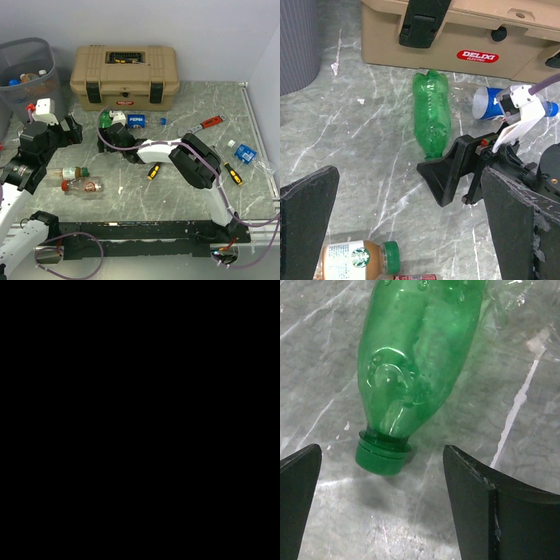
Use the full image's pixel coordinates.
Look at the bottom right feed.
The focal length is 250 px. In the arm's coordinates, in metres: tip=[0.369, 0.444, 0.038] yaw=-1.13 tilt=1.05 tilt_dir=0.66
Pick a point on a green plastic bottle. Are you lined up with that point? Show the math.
Green plastic bottle: pixel (414, 355)
Where the gripper would land if lowered vertically: (381, 450)
Offset right in the picture ~ 0.028 m
Offset up in the picture ~ 0.044 m
Picture right, in the arm's axes = (cos(yaw), sin(yaw)) = (cos(-1.13), sin(-1.13)) = (0.427, -0.904)
Picture up, in the arm's axes = (-sin(yaw), cos(yaw)) = (0.904, 0.427)
Move = offset right * picture right + offset up * picture up = 0.028 * (0.427, -0.904) + 0.044 * (0.904, 0.427) = (0.052, -0.007) m
Goal = tip + move = (0.369, 0.444) + (0.052, -0.007) = (0.421, 0.437) m
Length of the move = sqrt(0.052**2 + (-0.007)**2) = 0.052 m
Lined up (within 0.02 m)? 0.052 >= 0.02, so no
